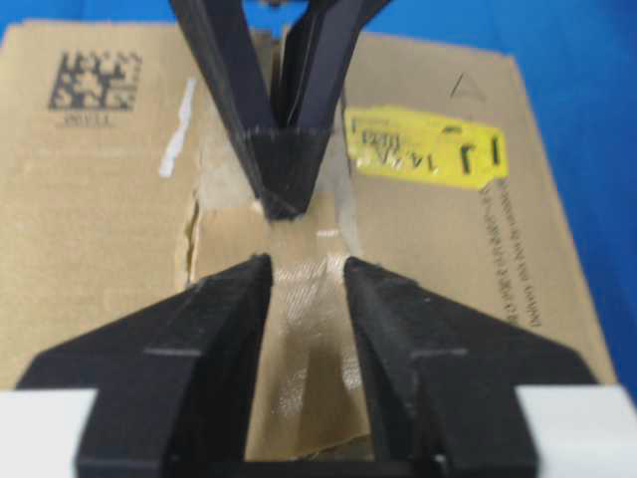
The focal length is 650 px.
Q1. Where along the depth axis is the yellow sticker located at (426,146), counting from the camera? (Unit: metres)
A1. I'd say 0.232 m.

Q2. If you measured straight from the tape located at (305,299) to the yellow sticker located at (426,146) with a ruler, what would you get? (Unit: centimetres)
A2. Roughly 8.1 cm in a straight line.

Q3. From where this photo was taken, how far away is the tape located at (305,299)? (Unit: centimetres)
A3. Somewhere near 18.8 cm.

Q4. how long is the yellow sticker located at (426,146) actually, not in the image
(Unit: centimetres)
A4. I'd say 5.9 cm.

